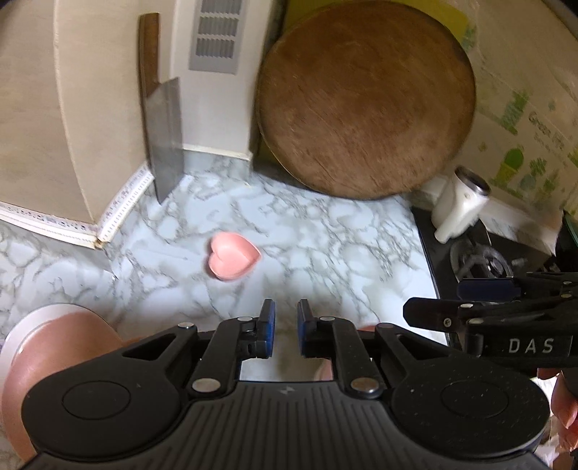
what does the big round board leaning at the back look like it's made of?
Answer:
it looks like it's made of wood.
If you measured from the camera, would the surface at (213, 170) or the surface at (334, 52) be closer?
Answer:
surface at (334, 52)
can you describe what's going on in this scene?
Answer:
it's a marble-patterned counter seen from above, with a black gripper reaching in from the bottom and part of a hand at the right edge. a pink heart-shaped item sits in the middle, with a knife or cleaver and a large round board propped up at the back. there's a pink bowl-like thing at the lower left and what looks like a black stove on the right, next to patterned walls.
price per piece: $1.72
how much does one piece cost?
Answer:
one piece costs $1.72.
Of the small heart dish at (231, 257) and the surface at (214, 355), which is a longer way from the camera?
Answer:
small heart dish at (231, 257)
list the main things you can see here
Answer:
there's a pink heart-shaped item, a round brown board, a wide blade with a wooden handle, a pink round bowl or basin, a white container with a dark lid, a black stove-like surface and a black gripper.
